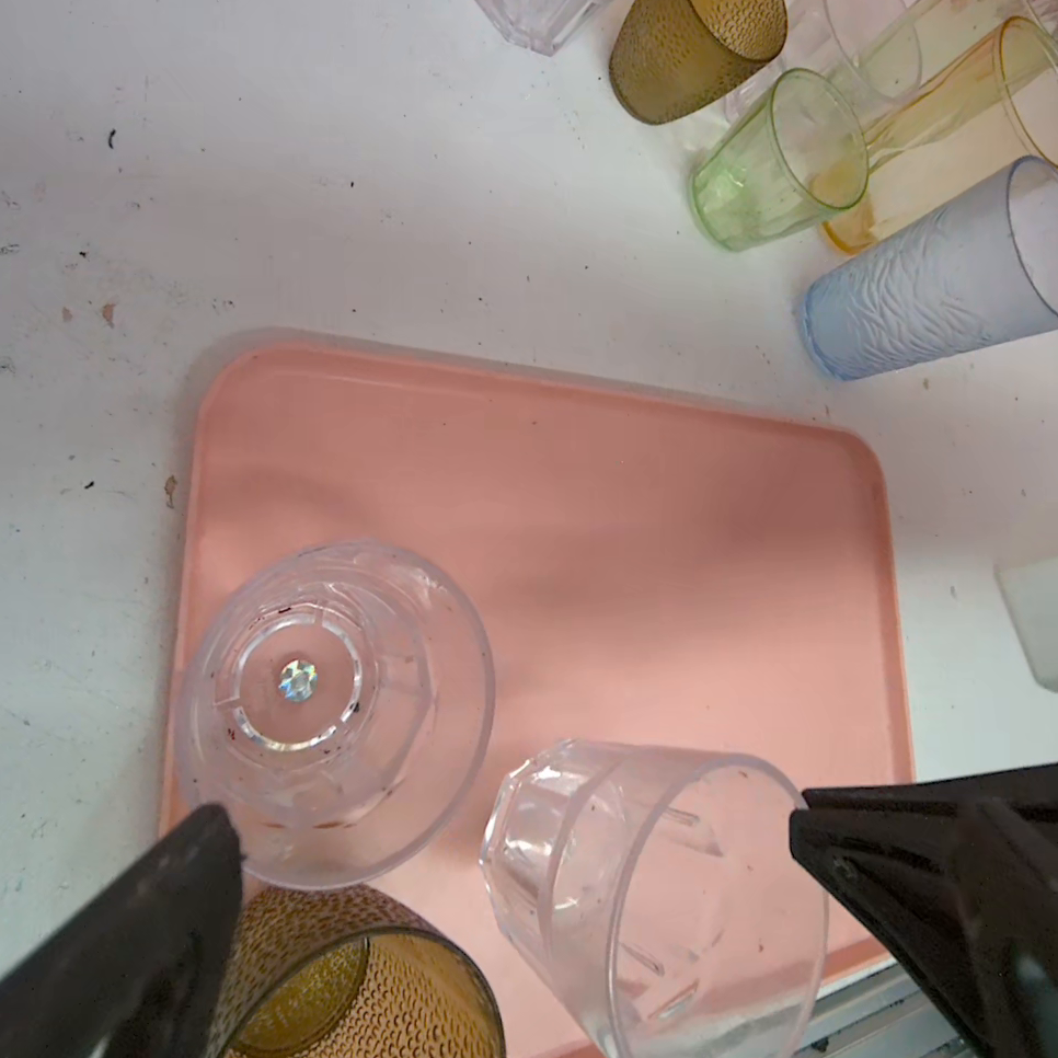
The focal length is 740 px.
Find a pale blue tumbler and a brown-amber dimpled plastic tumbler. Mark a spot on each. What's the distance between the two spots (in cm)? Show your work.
Pale blue tumbler: pixel (987, 276), depth ≈ 35.8 cm
Brown-amber dimpled plastic tumbler: pixel (702, 30), depth ≈ 35.2 cm
Gap in the image plane ≈ 17.7 cm
Depth gap = 35.8 - 35.2 = 0.6 cm
Distance = √(gap in the image plane² + depth gap²) = √(17.7² + 0.6²) = 17.7 cm
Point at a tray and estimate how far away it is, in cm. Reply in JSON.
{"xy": [666, 550], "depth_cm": 37.4}
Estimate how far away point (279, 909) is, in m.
0.213
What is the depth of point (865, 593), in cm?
44.5
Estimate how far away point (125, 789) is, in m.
0.243
